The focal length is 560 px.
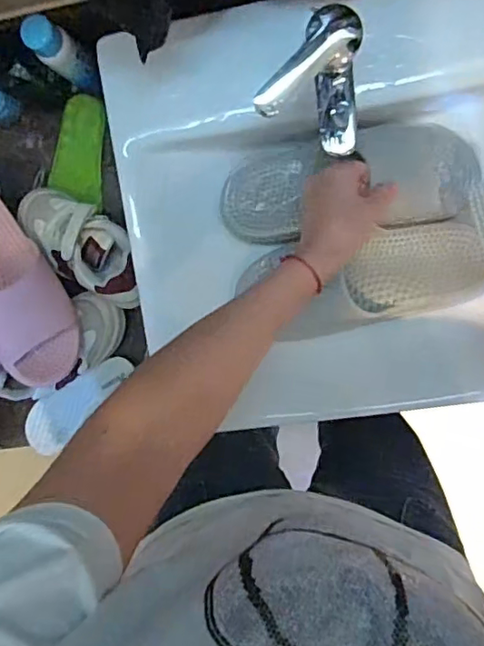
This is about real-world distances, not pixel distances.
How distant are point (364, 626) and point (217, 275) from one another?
0.403 meters

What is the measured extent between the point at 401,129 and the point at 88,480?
0.454 metres

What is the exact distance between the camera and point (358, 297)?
58.3cm

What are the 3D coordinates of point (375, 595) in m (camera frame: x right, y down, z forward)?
(0.064, 0.131, 0.276)

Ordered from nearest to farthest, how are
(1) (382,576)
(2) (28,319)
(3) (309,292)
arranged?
(1) (382,576), (3) (309,292), (2) (28,319)

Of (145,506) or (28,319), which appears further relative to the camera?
(28,319)

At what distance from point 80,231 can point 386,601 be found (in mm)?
495

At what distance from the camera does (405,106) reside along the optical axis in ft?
1.827

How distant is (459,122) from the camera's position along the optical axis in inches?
21.95

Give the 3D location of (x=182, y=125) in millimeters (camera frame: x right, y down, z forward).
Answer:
(-60, -202, 567)

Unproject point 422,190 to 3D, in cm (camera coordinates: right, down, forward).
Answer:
(18.4, -13.6, 57.1)

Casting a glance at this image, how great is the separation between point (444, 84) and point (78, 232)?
409 mm

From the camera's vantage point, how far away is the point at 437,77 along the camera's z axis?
21.11 inches

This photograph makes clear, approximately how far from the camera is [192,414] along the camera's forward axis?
38.9cm

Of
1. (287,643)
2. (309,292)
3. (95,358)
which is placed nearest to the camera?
(287,643)

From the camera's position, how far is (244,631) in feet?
0.813

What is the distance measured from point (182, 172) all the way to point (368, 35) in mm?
224

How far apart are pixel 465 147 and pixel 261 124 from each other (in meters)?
0.206

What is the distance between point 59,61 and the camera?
1.954 feet

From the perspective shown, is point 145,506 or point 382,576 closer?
point 382,576

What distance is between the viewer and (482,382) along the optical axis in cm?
54.3

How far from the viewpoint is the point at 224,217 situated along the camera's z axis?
595mm
